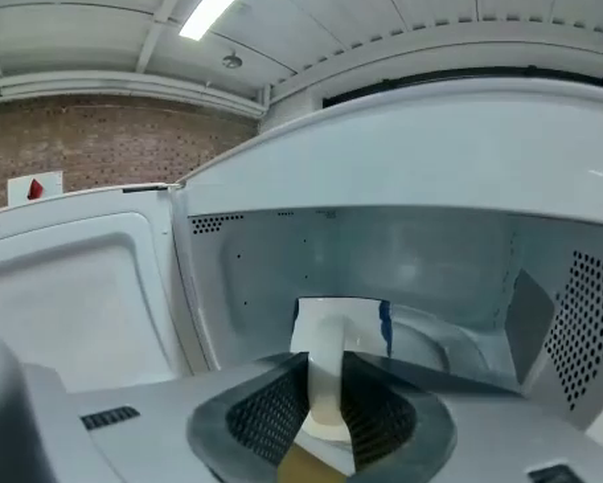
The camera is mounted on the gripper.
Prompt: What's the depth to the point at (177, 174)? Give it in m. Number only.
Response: 2.413

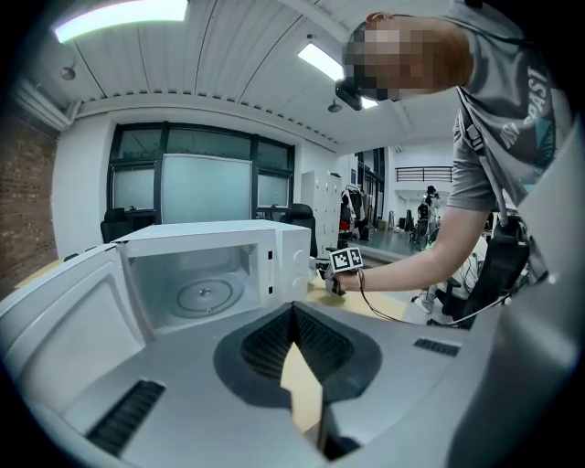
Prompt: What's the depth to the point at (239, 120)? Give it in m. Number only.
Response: 1.933

